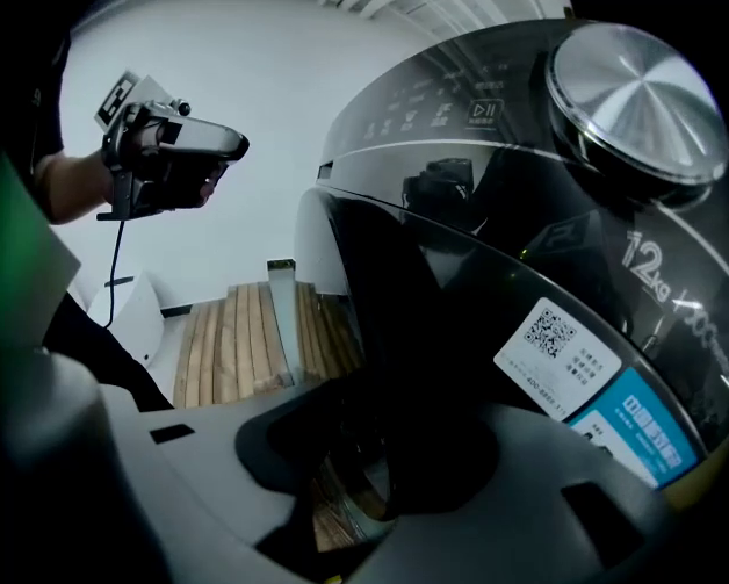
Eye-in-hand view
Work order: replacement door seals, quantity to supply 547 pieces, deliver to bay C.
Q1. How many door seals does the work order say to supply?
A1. The work order says to supply 547 pieces.

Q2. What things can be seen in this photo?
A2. A dark glossy appliance with a silver knob and stickers, a person's arm with a hand-held device, some wooden slats, a white rounded object and parts of a gripper.

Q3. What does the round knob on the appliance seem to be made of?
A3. It seems to be made of brushed metal, or plastic finished to look like it.

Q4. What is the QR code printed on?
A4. A sticker on the dark appliance

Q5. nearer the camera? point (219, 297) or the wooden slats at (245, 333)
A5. The wooden slats at (245, 333)

